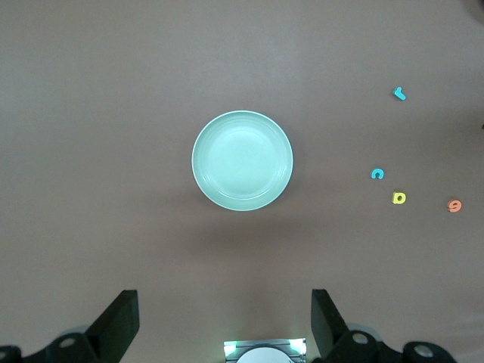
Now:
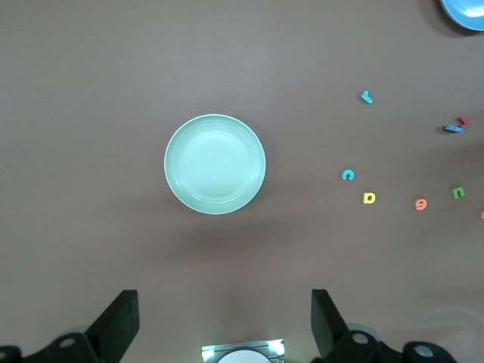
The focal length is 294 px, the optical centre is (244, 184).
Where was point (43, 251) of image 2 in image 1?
[74, 242]
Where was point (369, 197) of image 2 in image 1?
[399, 197]
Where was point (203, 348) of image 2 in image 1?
[225, 343]
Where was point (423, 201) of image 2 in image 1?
[458, 203]
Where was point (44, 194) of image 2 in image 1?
[77, 187]
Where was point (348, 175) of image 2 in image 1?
[377, 174]
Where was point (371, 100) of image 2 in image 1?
[404, 97]
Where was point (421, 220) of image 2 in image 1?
[454, 223]
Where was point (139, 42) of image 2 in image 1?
[170, 39]
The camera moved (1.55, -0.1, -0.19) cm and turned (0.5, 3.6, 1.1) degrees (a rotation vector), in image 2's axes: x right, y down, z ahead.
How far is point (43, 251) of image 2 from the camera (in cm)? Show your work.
Same point in image 1: (74, 242)
Lens distortion: small
Corrected for the turn = (74, 242) rotated by (-0.5, -3.6, -1.1) degrees = (49, 251)
Parallax in x = 49 - 43 = 6 px, too small to triangulate
Estimated depth ≈ 60.5 cm
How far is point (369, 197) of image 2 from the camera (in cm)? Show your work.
Same point in image 1: (399, 197)
Lens distortion: small
Corrected for the turn = (399, 197) rotated by (-0.5, -3.6, -1.1) degrees = (376, 196)
Parallax in x = 376 - 369 = 7 px, too small to triangulate
Estimated depth ≈ 63.1 cm
